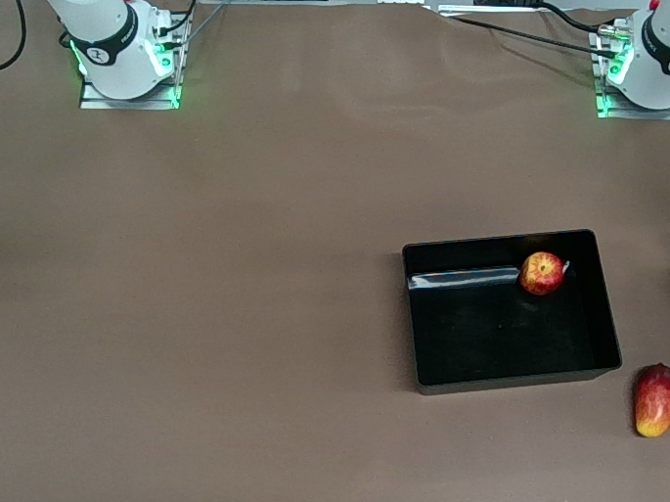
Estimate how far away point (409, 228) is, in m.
1.173
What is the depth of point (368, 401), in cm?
107.0
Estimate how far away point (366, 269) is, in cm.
114.6
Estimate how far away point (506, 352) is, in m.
1.091
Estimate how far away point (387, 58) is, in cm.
128.5
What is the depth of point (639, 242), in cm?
116.2
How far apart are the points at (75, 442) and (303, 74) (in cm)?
80.5
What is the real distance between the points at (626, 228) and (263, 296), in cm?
67.1
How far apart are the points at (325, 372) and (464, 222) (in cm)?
37.8
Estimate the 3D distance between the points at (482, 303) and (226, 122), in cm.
61.3
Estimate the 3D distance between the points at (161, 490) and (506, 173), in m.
0.828
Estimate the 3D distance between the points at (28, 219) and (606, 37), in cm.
118.2
